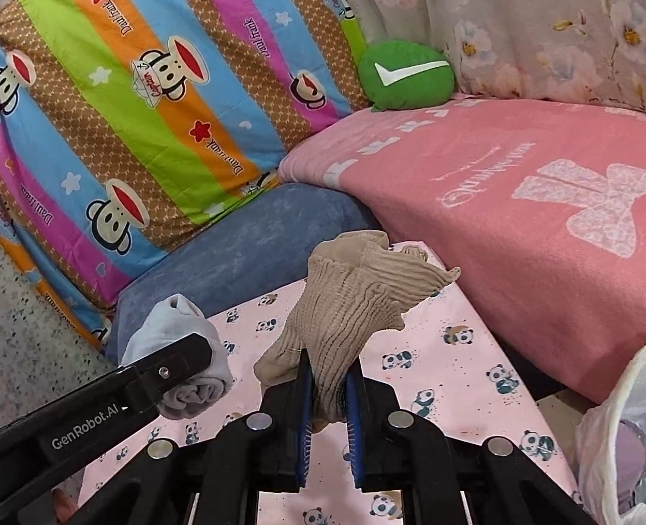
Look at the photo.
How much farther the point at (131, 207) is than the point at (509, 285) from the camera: 41 cm.
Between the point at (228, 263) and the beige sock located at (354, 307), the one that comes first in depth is the beige sock located at (354, 307).
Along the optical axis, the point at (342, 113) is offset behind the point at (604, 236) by 81 cm.
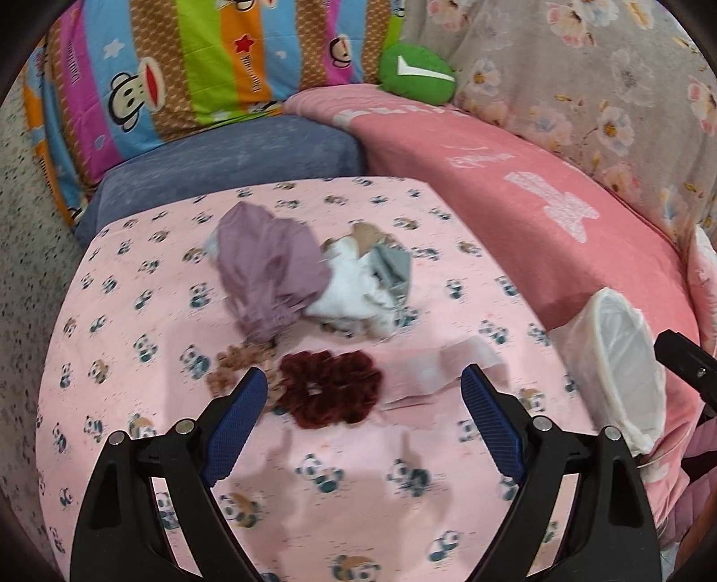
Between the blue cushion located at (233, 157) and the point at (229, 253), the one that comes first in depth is the point at (229, 253).
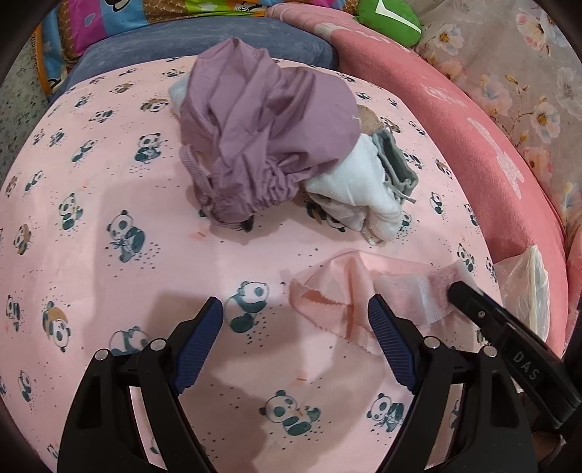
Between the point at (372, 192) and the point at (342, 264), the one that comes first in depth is the point at (372, 192).
